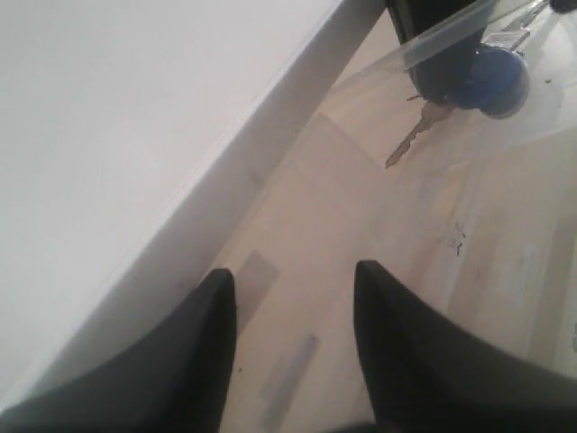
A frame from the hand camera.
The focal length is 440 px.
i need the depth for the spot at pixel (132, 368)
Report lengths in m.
About 0.072 meters.
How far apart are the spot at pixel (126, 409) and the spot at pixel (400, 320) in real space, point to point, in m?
About 0.048 meters.
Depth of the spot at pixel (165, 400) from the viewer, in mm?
About 68 millimeters.
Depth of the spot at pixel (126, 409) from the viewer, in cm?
About 5.8 centimeters.
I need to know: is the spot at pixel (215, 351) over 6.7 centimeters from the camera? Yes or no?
Yes.
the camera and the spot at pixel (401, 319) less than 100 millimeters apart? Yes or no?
Yes.
